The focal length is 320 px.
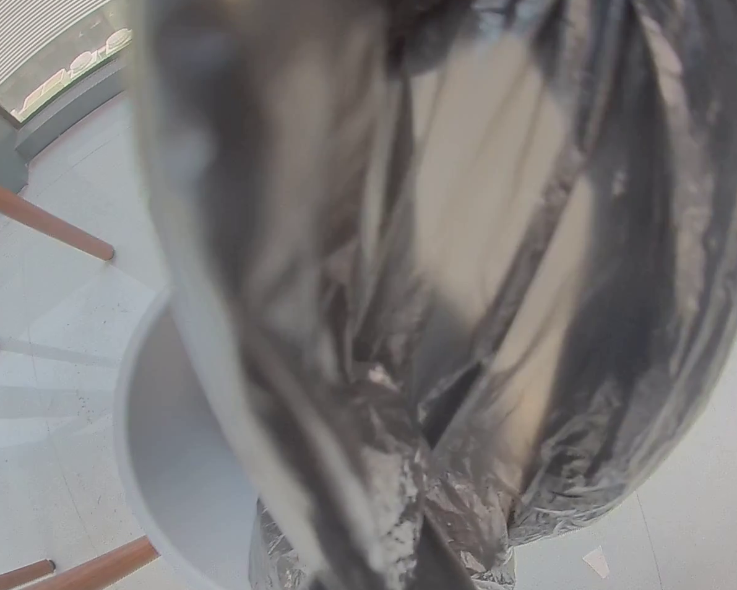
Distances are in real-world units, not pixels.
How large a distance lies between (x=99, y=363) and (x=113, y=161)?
0.366 meters

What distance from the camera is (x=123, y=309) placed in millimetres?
416

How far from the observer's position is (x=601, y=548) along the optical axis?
317 millimetres

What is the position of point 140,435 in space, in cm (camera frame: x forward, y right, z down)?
(16.1, -14.2, 8.2)

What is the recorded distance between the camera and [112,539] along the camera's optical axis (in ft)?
1.038

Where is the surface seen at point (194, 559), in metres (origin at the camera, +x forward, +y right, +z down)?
(0.130, -0.101, 0.145)

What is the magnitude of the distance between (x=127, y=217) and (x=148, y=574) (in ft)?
1.822

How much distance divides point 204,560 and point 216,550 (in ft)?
0.044

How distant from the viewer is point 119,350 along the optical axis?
398 mm

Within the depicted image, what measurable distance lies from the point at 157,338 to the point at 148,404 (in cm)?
4.3

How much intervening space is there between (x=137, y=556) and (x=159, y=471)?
16.5 cm

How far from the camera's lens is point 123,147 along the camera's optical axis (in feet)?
1.626

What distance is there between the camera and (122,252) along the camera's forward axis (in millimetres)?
440

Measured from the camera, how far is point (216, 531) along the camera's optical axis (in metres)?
0.161

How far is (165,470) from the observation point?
0.547 ft

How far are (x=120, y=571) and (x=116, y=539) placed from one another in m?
0.237

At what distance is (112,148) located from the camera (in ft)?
1.624

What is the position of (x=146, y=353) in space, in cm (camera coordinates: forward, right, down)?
(17.0, -13.5, 3.2)
